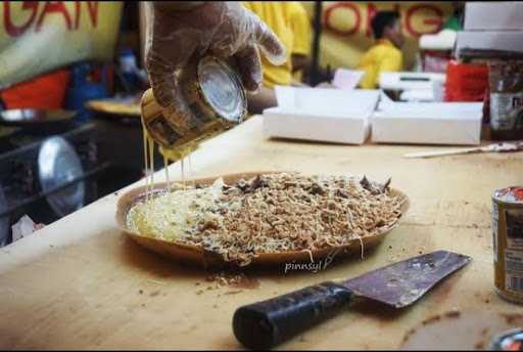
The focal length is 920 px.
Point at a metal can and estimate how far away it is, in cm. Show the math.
Position in the image: (202, 104)
Opposite edges: (149, 134), (239, 79)
Size in the image = √((239 - 149)² + (134 - 79)²) = 105 px
True size ≈ 10.2 cm
Distance from the camera = focal length × true size / size in the image = 920 × 10.2 / 105 = 89.4 cm
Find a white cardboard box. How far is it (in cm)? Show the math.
Position in the image: (321, 115)
Opposite edges: (264, 116), (372, 113)
Size in the image = √((372 - 264)² + (116 - 113)²) = 108 px
True size ≈ 16.7 cm
Distance from the camera = focal length × true size / size in the image = 920 × 16.7 / 108 = 142.3 cm
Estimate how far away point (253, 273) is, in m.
0.860
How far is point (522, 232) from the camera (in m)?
0.771
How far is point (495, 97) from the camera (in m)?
1.340
